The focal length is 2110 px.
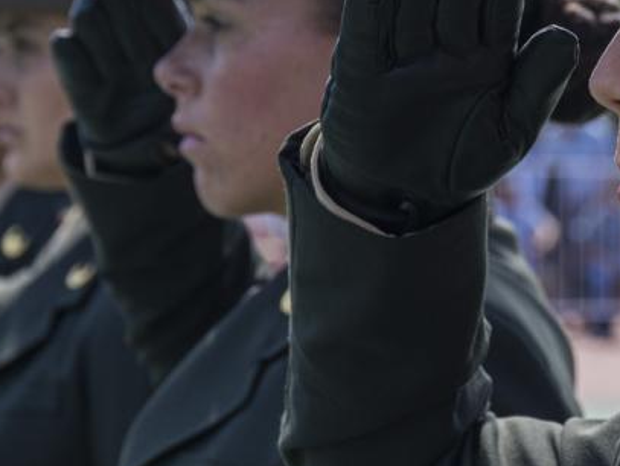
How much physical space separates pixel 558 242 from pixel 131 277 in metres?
12.9

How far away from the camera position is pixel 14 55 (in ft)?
14.0

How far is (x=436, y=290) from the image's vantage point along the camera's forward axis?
212 cm

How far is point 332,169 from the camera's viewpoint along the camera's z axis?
208 cm

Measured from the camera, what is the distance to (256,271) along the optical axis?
3.49m

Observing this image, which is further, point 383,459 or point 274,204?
point 274,204

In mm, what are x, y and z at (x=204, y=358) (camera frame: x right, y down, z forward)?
(-147, 176, 2967)

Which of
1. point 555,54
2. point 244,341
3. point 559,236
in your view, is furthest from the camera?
point 559,236

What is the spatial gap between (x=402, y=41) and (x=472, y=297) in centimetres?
31

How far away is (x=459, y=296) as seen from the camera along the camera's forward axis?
2143 millimetres

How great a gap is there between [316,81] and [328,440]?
0.87m

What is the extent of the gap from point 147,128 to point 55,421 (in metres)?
0.57

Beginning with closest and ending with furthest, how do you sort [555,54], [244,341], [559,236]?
1. [555,54]
2. [244,341]
3. [559,236]

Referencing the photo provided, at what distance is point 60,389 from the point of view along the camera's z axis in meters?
3.66

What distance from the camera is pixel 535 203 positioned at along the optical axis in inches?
629

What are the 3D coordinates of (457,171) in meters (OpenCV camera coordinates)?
(0.14, -0.06, 2.05)

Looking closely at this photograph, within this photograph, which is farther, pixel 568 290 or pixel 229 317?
pixel 568 290

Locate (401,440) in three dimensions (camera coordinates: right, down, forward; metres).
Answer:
(0.09, 0.21, 2.17)

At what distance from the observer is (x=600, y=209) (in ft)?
52.7

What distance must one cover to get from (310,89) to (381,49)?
942 millimetres

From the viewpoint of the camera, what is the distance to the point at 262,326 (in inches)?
115

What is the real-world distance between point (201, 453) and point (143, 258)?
24.5 inches

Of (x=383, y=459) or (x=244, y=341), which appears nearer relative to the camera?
(x=383, y=459)
